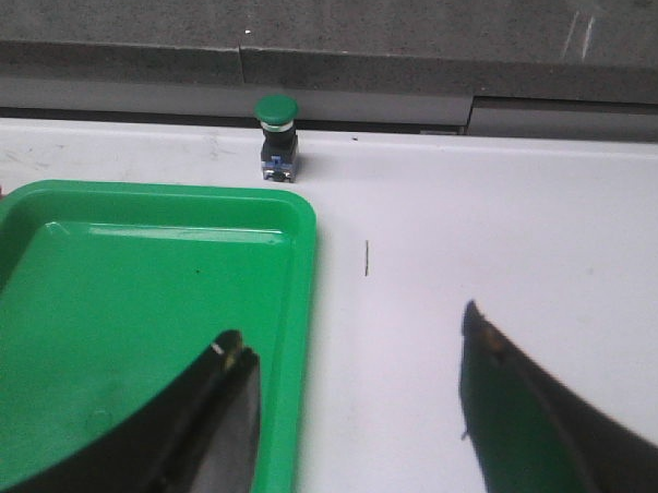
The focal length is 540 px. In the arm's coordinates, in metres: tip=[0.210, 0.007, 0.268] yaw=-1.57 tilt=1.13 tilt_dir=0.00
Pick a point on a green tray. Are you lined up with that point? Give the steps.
Green tray: at (124, 275)
Going straight down, the gripper lands: below the image
Offset right in the image ≈ -0.185 m
Offset up in the image ≈ 0.211 m
Image right, in the arm's axes = (cos(yaw), sin(yaw)) = (cos(-1.57), sin(-1.57)) = (0.001, -1.000)
Image up, in the arm's axes = (-sin(yaw), cos(yaw)) = (1.000, 0.001)
Move = offset right × image right + offset up × image up = -0.185 × (0.001, -1.000) + 0.211 × (1.000, 0.001) = (0.211, 0.185) m
Goal = tip + move = (0.210, 0.007) + (0.211, 0.185) = (0.421, 0.192) m
Distance to move = √(0.211² + 0.185²) = 0.281 m
Lined up (within 0.02 m)? 0.281 ≥ 0.02, so no
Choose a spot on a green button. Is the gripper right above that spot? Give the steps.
Green button: at (275, 110)
Going straight down, the gripper lands: below the image
Offset right in the image ≈ -0.068 m
Offset up in the image ≈ 0.334 m
Image right, in the arm's axes = (cos(yaw), sin(yaw)) = (cos(-1.57), sin(-1.57)) = (0.001, -1.000)
Image up, in the arm's axes = (-sin(yaw), cos(yaw)) = (1.000, 0.001)
Move = offset right × image right + offset up × image up = -0.068 × (0.001, -1.000) + 0.334 × (1.000, 0.001) = (0.334, 0.068) m
Goal = tip + move = (0.210, 0.007) + (0.334, 0.068) = (0.544, 0.075) m
Distance to move = √(0.334² + 0.068²) = 0.341 m
Lined up (within 0.02 m)? 0.341 ≥ 0.02, so no
